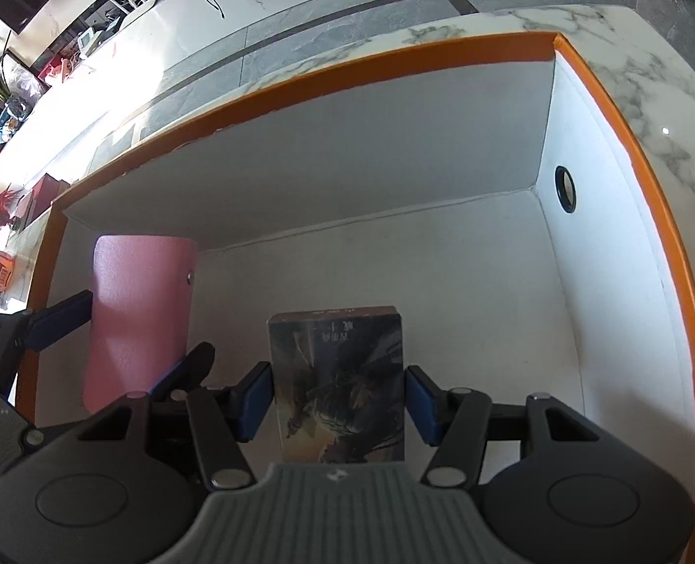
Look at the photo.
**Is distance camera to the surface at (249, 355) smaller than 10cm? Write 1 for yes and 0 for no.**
0

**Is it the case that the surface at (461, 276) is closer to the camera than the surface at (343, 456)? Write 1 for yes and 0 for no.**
0

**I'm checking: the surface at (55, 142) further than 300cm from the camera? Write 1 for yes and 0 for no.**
0

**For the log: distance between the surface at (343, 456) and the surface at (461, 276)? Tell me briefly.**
About 11.8cm, straight-line.

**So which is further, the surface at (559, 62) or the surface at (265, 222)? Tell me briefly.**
The surface at (265, 222), I'd say.

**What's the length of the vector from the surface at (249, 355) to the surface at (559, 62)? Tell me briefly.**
It comes to 22.0cm.

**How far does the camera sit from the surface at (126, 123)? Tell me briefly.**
Somewhere near 123.7cm.

